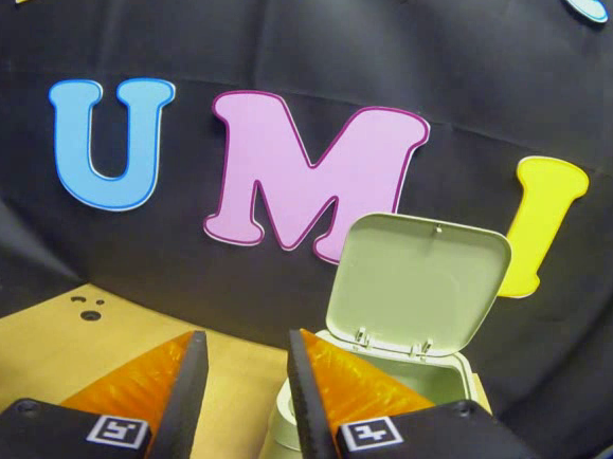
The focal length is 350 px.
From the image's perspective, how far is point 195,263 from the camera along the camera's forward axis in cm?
66.1

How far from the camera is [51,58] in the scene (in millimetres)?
503

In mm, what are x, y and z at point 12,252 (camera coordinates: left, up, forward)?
(828, -104, 719)

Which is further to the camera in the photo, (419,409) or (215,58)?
(215,58)

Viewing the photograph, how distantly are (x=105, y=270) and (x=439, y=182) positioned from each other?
0.76 metres

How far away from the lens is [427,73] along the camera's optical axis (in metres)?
0.45

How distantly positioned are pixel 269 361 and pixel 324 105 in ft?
1.96

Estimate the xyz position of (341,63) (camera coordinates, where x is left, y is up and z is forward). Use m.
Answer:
(-0.062, 0.277, 0.461)

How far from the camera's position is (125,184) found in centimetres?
58.7

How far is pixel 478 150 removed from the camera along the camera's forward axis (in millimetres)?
471

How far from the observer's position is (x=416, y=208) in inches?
20.57

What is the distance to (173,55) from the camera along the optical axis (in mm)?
489

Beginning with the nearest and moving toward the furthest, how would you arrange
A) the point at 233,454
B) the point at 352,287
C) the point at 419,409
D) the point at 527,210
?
the point at 419,409 → the point at 352,287 → the point at 233,454 → the point at 527,210

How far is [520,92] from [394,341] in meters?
0.45

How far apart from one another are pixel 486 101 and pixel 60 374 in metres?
0.91

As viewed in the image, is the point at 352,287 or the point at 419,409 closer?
the point at 419,409

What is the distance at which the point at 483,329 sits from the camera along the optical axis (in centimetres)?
60.1
